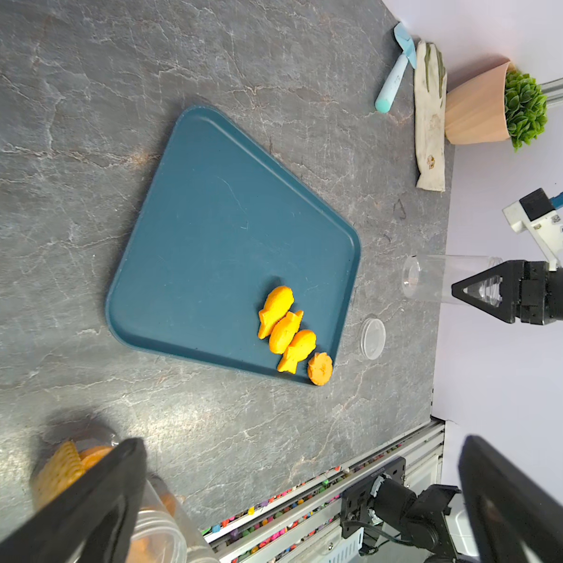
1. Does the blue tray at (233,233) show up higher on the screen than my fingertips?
yes
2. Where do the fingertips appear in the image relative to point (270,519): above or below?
above
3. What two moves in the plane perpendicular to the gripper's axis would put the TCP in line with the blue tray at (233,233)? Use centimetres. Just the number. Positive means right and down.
[-6.5, 2.3]
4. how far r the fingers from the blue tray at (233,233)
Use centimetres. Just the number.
26.4
